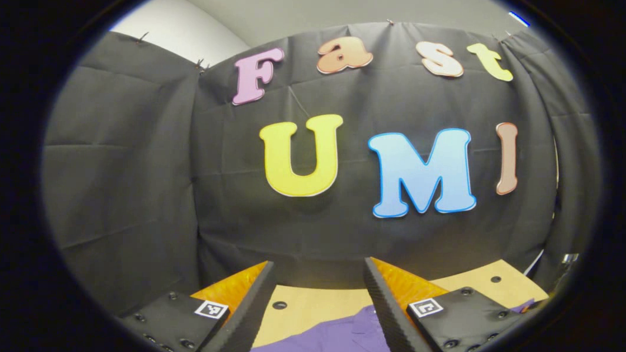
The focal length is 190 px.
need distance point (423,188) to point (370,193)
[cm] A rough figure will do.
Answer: roughly 19 cm
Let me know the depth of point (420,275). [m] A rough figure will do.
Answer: roughly 0.59 m
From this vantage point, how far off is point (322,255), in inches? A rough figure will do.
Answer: roughly 28 in
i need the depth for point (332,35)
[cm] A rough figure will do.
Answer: roughly 75 cm
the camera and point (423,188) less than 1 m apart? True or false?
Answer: true
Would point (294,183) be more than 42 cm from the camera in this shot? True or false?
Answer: true
